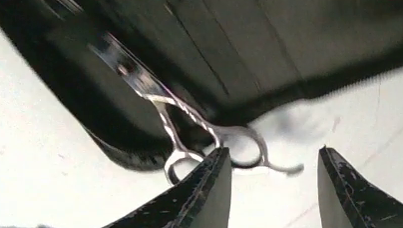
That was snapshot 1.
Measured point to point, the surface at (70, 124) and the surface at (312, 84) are 0.127 m apart.
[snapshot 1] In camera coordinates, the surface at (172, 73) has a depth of 0.209 m.
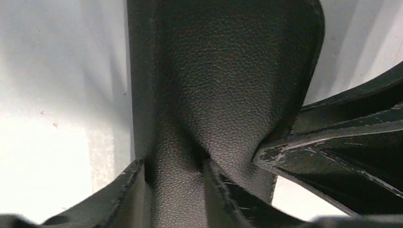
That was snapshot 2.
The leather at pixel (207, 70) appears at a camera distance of 0.133 m.
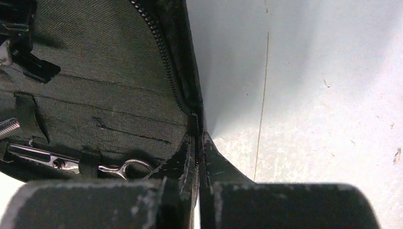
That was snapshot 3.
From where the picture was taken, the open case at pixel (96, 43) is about 0.135 m away.
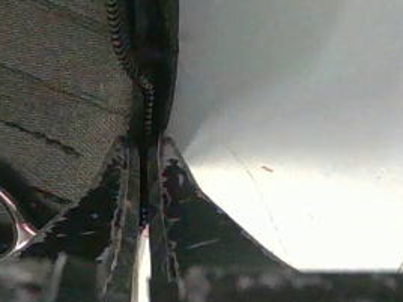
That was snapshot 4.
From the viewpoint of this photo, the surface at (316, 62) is 0.132 m away.
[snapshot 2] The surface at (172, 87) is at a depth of 0.130 m.
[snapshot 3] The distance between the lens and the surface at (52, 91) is 0.164 m.
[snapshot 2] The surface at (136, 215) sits 0.113 m from the camera.
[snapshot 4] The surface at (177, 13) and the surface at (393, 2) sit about 0.043 m from each other.
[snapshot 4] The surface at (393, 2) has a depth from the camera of 0.122 m.
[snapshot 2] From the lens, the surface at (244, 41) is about 0.134 m away.
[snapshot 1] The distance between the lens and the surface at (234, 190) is 0.244 m.
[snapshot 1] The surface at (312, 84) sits 0.204 m from the camera.
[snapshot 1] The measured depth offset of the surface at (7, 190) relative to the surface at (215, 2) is 0.065 m.
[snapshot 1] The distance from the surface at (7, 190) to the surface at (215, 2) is 0.159 m.
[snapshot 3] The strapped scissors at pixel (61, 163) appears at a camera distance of 0.192 m.
